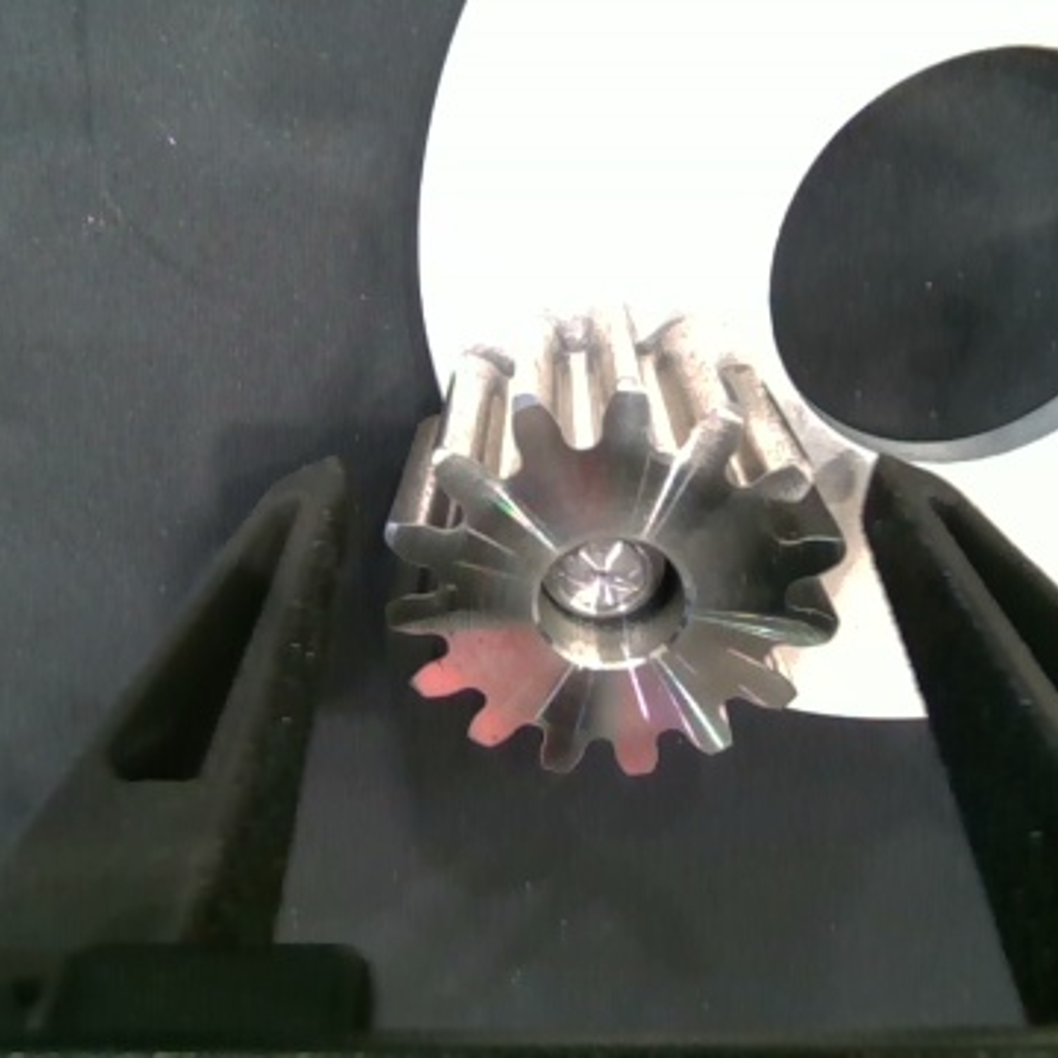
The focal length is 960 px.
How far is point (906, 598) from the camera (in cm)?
11.2
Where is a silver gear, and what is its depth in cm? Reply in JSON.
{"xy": [612, 527], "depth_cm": 10.1}
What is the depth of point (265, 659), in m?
0.09
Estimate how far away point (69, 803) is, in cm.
7.5
